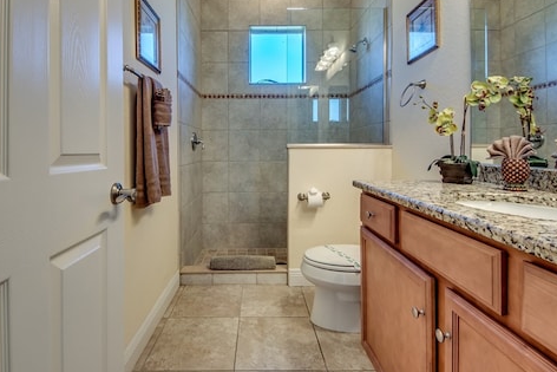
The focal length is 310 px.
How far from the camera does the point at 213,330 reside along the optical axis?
1786mm

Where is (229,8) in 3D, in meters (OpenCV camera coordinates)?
(-0.50, -1.77, 3.05)

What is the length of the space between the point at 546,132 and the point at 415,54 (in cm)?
108

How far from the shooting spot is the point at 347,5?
323cm

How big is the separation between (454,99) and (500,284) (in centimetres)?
143

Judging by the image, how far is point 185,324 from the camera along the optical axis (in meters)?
1.83

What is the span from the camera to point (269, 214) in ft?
10.5

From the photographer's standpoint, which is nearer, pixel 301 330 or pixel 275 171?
pixel 301 330

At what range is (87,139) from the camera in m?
0.70

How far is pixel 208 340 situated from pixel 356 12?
286 cm

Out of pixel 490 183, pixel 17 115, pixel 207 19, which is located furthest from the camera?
pixel 207 19

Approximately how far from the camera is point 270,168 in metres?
3.16

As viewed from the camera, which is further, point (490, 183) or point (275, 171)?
point (275, 171)

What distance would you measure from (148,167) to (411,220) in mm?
1169

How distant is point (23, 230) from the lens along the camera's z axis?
0.48 m

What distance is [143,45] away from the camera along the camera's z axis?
1544 mm

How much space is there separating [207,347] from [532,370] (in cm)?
140

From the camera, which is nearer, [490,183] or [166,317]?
[490,183]

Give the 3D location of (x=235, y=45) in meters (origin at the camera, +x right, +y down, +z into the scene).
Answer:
(-0.45, -1.41, 3.07)

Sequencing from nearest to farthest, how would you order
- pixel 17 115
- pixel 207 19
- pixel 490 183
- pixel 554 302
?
1. pixel 17 115
2. pixel 554 302
3. pixel 490 183
4. pixel 207 19

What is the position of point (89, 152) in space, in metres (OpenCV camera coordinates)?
(-0.46, -0.08, 0.71)

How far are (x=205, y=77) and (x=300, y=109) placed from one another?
101 centimetres

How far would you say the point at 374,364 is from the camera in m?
1.32
